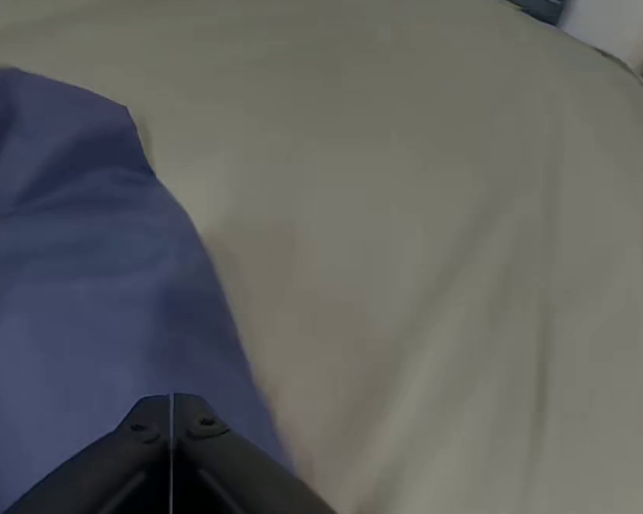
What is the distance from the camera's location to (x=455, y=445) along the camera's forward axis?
0.235 meters

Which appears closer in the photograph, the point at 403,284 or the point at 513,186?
the point at 403,284

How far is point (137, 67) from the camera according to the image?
0.952 ft

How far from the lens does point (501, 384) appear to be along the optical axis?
0.262 m

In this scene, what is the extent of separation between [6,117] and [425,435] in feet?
1.043

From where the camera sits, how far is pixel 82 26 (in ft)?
0.979

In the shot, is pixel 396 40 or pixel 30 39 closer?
pixel 30 39

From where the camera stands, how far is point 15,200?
19.8cm

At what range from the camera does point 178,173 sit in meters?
0.255

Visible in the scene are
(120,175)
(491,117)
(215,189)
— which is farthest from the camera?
(491,117)

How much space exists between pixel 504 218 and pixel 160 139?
0.259 m

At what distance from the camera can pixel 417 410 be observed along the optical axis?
23.7 centimetres

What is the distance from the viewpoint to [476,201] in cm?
32.8

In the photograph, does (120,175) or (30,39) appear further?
(30,39)

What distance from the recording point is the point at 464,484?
226 millimetres

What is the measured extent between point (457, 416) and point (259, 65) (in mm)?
289

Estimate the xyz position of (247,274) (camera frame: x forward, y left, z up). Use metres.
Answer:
(0.239, 0.040, -0.010)

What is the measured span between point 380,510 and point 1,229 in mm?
251

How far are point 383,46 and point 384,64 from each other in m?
0.034

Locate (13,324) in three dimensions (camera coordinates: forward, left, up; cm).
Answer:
(17.1, 14.3, -3.6)

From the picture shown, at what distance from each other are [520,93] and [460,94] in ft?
0.329

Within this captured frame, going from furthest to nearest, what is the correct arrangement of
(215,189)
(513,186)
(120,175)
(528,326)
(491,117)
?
(491,117) > (513,186) > (528,326) > (215,189) > (120,175)

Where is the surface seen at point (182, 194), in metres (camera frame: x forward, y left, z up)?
(0.249, 0.082, 0.037)
